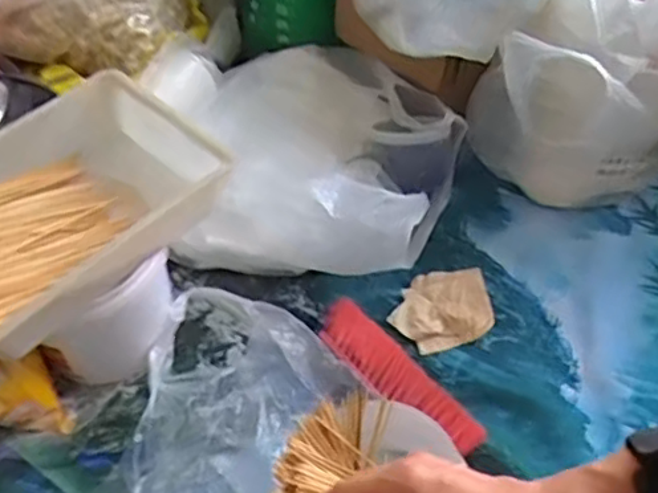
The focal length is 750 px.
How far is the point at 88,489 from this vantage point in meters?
0.879

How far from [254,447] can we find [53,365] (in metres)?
0.270

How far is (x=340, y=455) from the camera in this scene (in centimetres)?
74.8

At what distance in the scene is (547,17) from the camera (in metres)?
0.970

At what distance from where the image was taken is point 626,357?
98.6cm

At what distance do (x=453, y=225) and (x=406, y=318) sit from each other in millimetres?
191

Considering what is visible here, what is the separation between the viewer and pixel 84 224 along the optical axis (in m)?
0.860

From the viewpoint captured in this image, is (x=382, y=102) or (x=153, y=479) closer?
(x=153, y=479)

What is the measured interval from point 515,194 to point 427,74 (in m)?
0.228

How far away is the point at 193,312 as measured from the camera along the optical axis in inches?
40.44

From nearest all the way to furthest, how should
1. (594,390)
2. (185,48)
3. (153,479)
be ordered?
1. (153,479)
2. (594,390)
3. (185,48)

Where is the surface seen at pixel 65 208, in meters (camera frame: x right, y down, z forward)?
(-0.300, -0.043, 0.869)

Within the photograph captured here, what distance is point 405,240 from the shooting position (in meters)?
0.983

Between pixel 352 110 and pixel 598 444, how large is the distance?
23.75 inches

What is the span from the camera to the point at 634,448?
0.382 m

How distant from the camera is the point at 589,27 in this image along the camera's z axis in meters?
0.944

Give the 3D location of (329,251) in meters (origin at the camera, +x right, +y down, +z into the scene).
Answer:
(0.001, 0.006, 1.003)

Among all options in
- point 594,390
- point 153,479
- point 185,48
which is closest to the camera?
point 153,479

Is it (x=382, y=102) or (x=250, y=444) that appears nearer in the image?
(x=250, y=444)

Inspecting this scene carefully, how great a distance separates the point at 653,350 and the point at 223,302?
58.1 centimetres

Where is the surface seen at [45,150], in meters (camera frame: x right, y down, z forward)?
(-0.345, -0.117, 0.931)

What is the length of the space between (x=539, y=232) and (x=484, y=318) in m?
0.185

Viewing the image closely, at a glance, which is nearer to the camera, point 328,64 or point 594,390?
point 594,390
